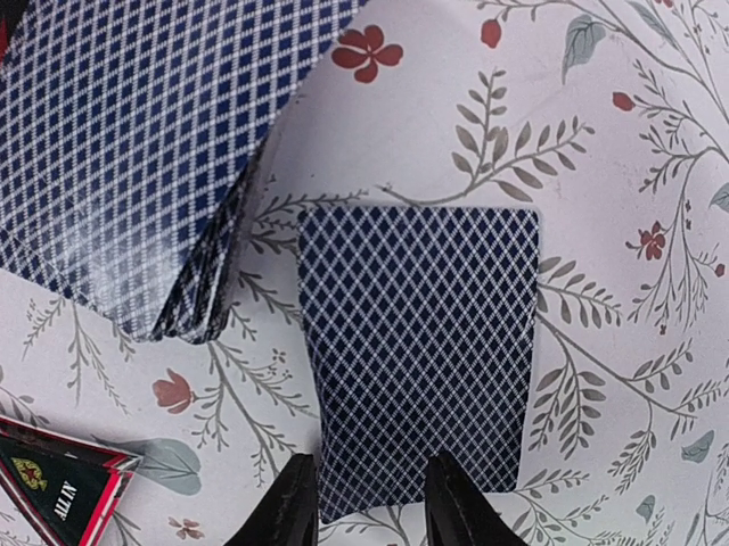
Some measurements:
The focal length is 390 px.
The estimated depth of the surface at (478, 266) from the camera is 9.6cm.
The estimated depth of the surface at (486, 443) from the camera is 10.2cm.
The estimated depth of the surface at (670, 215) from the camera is 10.6cm.
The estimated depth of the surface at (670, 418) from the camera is 11.7cm.
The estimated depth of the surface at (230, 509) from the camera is 9.4cm.
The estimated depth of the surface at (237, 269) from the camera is 7.6cm.
